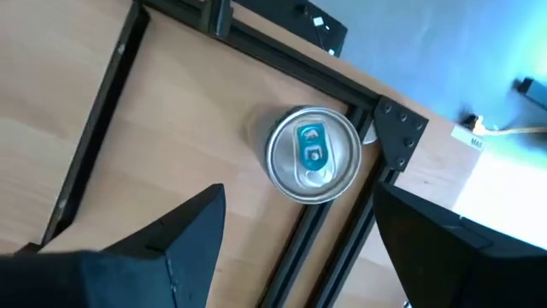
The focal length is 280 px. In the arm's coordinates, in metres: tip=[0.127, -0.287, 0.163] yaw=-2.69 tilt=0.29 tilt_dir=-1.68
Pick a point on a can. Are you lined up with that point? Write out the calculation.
Can: pixel (304, 137)
Where the gripper would land: (281, 183)
Error right in the image ≈ 0.011 m
Error up in the image ≈ 0.023 m
Image right, in the arm's axes = (cos(yaw), sin(yaw)) = (cos(-2.69), sin(-2.69)) = (-0.900, -0.436)
Image up, in the arm's axes = (-sin(yaw), cos(yaw)) = (0.436, -0.900)
Move = error right × image right + error up × image up = 0.011 × (-0.900, -0.436) + 0.023 × (0.436, -0.900) = (0.000, -0.025) m
New position = tip + move = (0.127, -0.287) + (0.000, -0.025) = (0.127, -0.312) m
Length of the move = √(0.000² + (-0.025)²) = 0.025 m
Lined up (within 0.02 m)? 0.025 ≥ 0.02, so no
